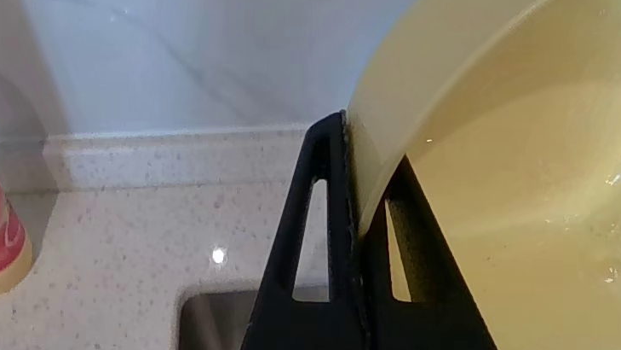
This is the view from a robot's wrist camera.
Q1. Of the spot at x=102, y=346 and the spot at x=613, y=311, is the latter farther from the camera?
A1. no

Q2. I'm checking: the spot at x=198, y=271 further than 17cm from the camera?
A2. yes

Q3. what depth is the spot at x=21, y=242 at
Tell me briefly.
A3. Approximately 36.9cm.

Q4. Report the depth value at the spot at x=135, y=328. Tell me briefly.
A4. 36.5cm, roughly.

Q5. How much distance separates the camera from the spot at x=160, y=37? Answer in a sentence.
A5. The camera is 35.7cm from the spot at x=160, y=37.

